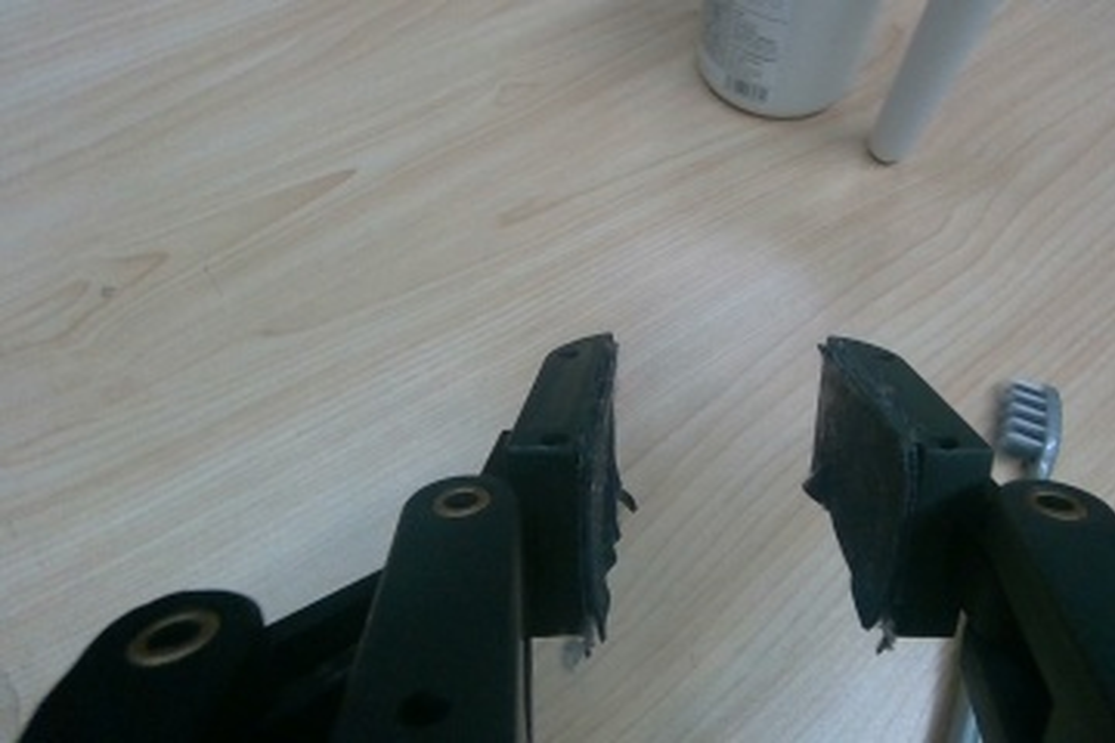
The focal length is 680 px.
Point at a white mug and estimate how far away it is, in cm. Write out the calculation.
Location: (785, 47)
Edge pixels: (701, 58), (865, 58)
Size in pixels = 865 - 701 = 164 px
Actual size ~ 6.6 cm
Distance = focal length * actual size / size in pixels = 680 * 6.6 / 164 = 27.4 cm
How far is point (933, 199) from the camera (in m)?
0.273
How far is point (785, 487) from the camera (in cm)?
21.5
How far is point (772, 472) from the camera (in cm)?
21.7
